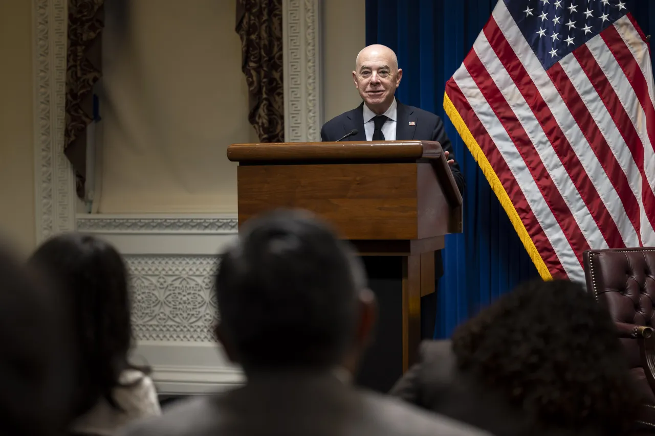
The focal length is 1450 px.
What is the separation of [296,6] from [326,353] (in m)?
8.60

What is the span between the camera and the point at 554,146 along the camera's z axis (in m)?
8.45

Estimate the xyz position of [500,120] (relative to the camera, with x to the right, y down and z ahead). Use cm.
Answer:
(102, -58, 857)

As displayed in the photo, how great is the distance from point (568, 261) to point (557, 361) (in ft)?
20.9

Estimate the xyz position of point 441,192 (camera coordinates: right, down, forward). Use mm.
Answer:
(444, -99, 5633)

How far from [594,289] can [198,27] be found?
419 cm

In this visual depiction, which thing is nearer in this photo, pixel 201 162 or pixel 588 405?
pixel 588 405

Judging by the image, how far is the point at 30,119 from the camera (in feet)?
36.1

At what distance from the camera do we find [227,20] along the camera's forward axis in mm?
10375

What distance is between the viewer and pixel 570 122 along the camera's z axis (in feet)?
27.6

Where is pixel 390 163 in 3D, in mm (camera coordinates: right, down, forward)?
(210, -183, 4863)

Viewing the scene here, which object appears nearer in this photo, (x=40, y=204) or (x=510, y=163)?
(x=510, y=163)

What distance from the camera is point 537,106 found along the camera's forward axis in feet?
27.8

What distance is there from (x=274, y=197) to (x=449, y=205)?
3.95 ft

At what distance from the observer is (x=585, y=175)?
27.5 ft

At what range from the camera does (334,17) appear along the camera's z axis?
9.91 meters

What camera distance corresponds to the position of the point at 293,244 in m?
1.39

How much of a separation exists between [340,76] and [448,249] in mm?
1483

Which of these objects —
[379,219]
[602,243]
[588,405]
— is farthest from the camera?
[602,243]

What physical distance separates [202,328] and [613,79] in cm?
365

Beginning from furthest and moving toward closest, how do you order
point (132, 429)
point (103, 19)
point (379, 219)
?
point (103, 19), point (379, 219), point (132, 429)

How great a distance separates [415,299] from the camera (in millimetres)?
4906

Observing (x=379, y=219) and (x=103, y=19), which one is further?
(x=103, y=19)
